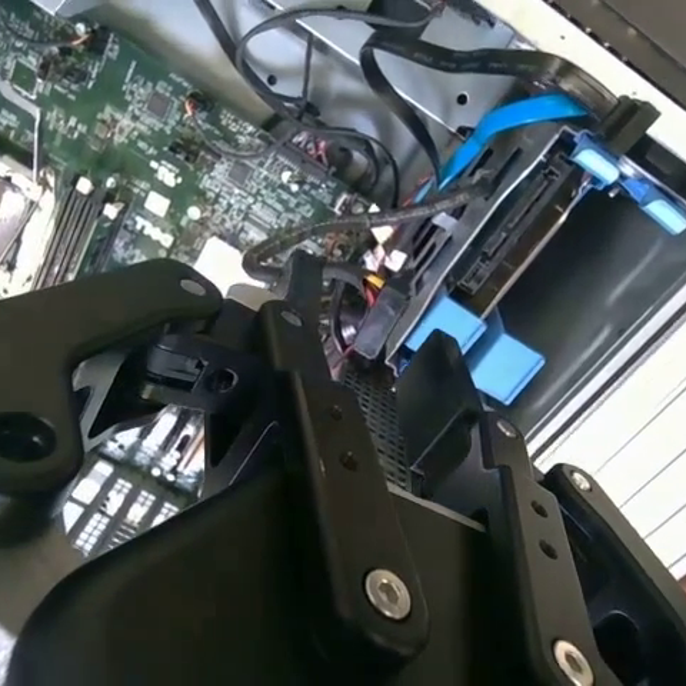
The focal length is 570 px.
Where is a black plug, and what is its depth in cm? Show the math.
Location: (628, 115)
Endpoints: (610, 110), (641, 136)
Size in pixels = √((641 − 610)² + (136 − 110)²) = 40 px
Physical size ≈ 1.1 cm
Depth = focal length × physical size / size in pixels = 570 × 1.1 / 40 = 15.7 cm
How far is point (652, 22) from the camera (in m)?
0.162
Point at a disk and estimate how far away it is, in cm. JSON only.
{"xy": [513, 246], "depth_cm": 21.5}
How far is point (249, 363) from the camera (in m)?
0.104
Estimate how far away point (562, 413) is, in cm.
22.7
